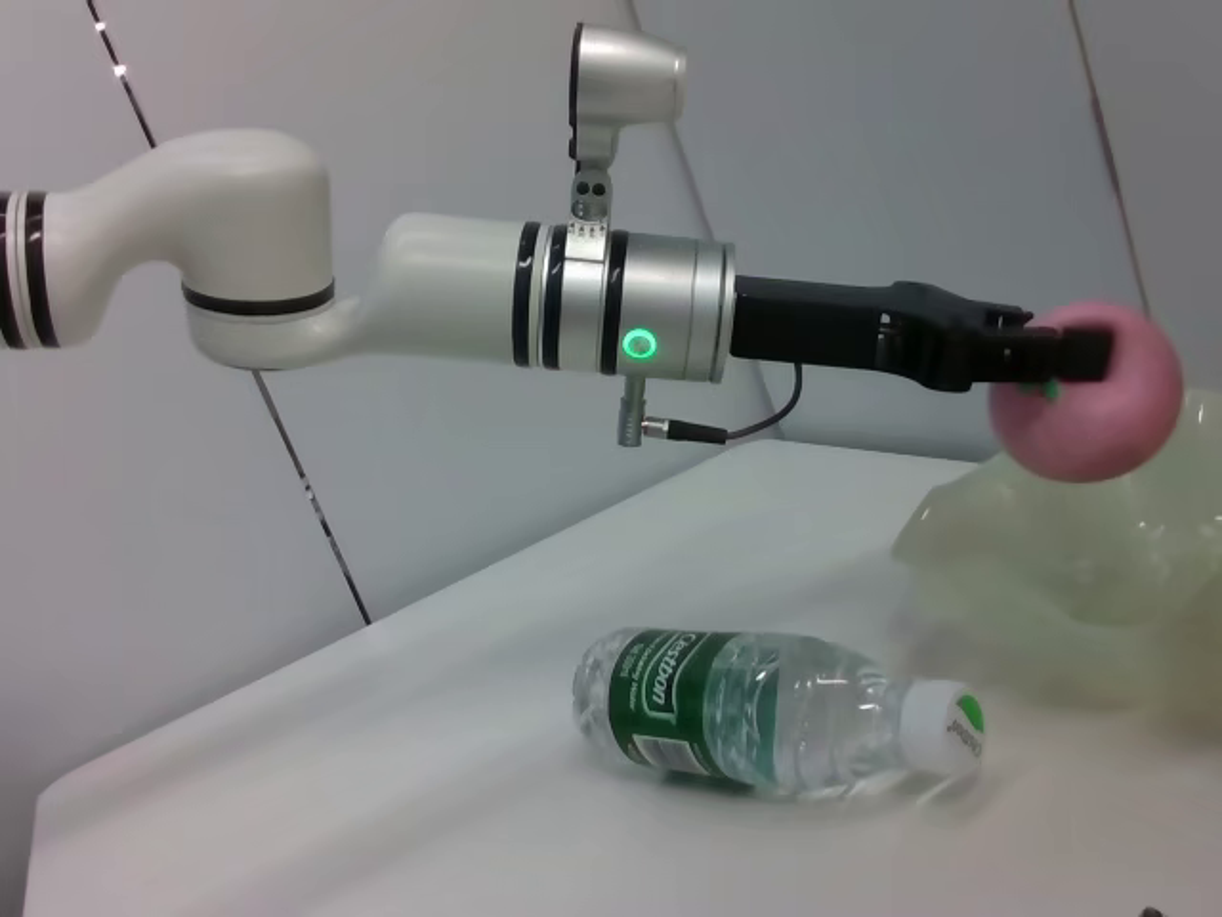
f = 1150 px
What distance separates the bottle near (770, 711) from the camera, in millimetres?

438

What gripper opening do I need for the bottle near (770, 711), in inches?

2

